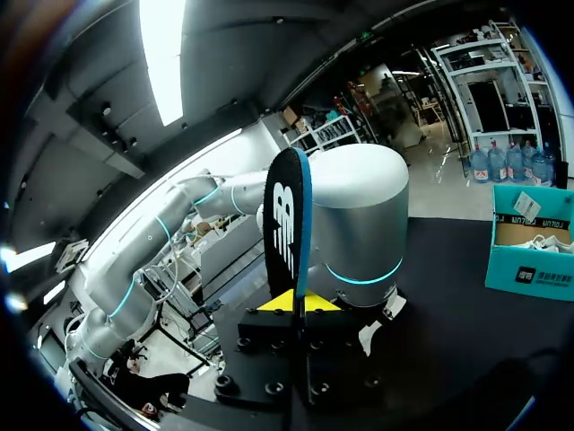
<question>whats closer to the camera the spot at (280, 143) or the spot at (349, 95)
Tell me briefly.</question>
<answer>That would be the spot at (349, 95).</answer>
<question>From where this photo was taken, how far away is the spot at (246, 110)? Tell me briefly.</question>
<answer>Approximately 447 cm.</answer>
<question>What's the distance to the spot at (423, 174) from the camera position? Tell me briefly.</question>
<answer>Close to 263 cm.</answer>
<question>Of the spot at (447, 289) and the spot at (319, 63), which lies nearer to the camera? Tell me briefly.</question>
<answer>The nearer one is the spot at (447, 289).</answer>
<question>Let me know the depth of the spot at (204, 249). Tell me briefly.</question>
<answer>376 cm or so.</answer>
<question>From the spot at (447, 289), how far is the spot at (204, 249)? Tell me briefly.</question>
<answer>roughly 425 cm</answer>
